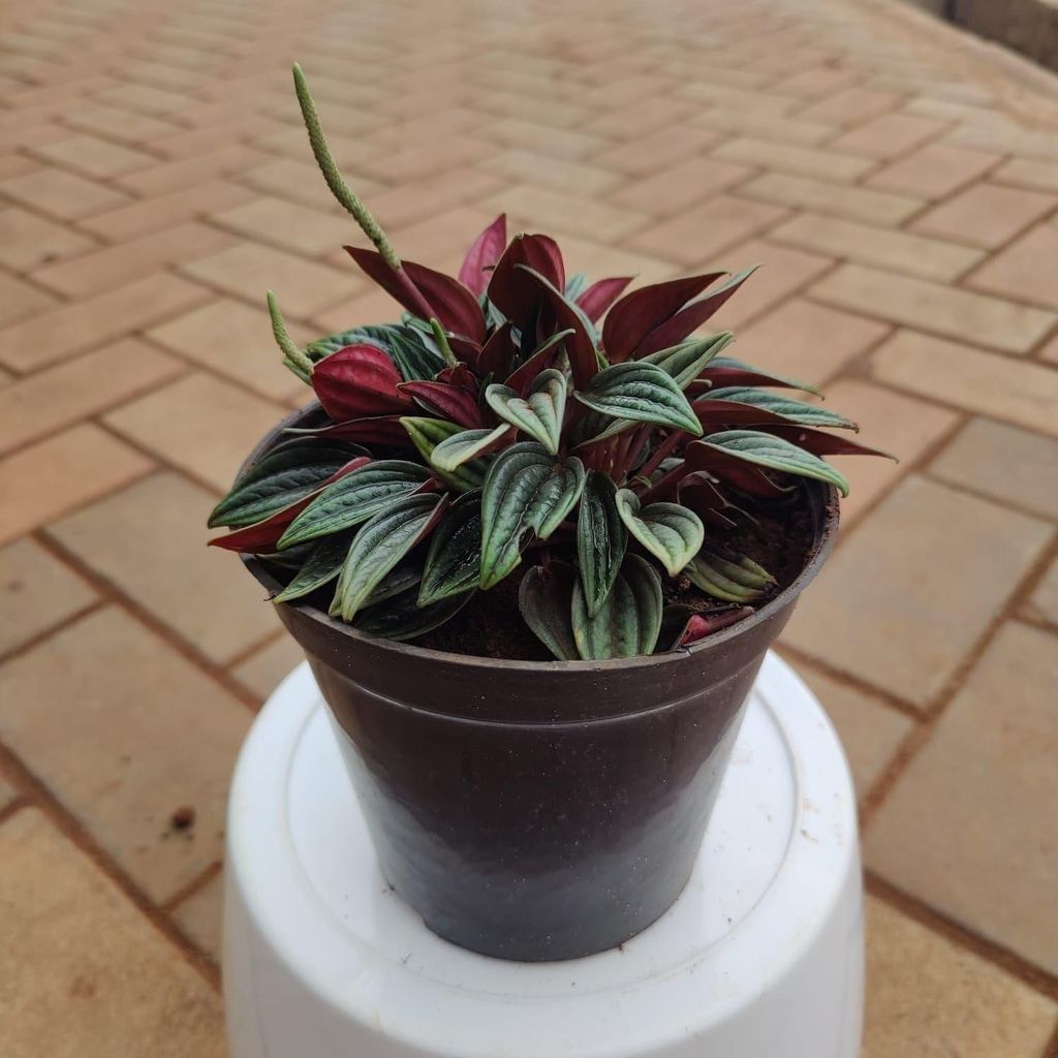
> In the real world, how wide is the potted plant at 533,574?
16.8 cm
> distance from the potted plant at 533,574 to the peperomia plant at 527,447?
3.7 cm
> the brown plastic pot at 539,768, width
16.4 cm
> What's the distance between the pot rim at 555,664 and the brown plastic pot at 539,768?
3.8 cm
